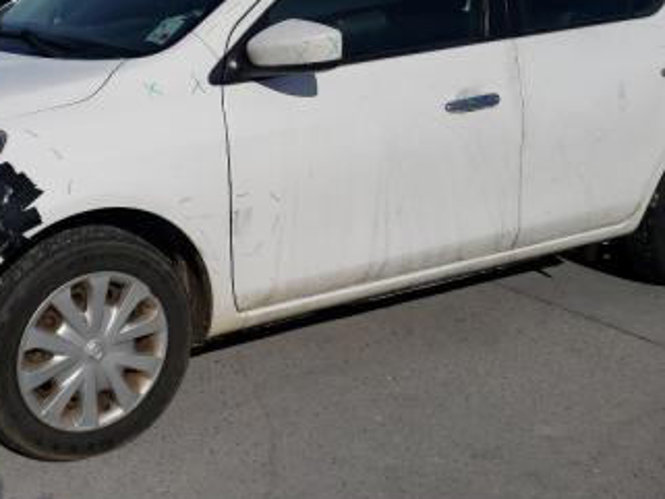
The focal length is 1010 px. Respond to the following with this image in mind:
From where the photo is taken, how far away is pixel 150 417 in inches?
129

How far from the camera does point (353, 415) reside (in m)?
3.58

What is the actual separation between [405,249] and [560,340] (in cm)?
95

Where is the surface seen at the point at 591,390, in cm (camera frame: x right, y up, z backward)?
(94, -51, -386)

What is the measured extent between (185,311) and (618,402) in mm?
1622

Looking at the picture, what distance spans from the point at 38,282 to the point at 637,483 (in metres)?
1.93

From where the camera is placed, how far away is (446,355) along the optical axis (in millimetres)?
4076

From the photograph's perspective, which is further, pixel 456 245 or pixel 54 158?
pixel 456 245

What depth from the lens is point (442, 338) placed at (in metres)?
4.22

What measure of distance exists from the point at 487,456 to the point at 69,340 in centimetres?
139

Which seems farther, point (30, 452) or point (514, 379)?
point (514, 379)

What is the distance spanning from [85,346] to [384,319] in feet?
5.38

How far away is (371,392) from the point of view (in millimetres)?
3746

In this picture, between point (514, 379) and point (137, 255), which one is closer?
point (137, 255)

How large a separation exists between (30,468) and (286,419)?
88 centimetres

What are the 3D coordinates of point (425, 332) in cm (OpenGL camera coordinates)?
(38, -34, -427)

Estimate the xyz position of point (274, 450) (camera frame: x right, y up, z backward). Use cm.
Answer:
(-19, -65, -333)

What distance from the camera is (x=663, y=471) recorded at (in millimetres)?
3347

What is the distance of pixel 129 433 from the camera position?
10.6 feet

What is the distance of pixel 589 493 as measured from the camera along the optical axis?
10.5 ft

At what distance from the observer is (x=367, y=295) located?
373 centimetres
